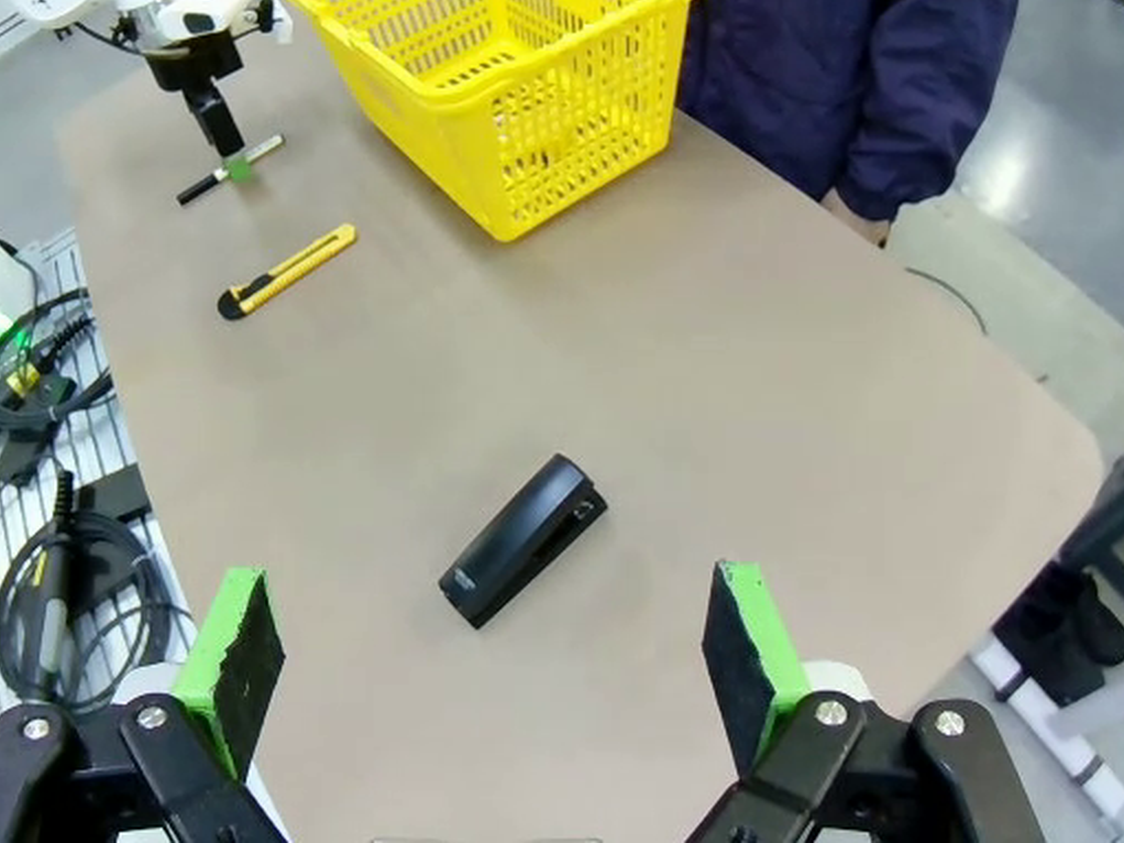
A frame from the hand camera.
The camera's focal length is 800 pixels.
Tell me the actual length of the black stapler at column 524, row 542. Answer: About 113 mm
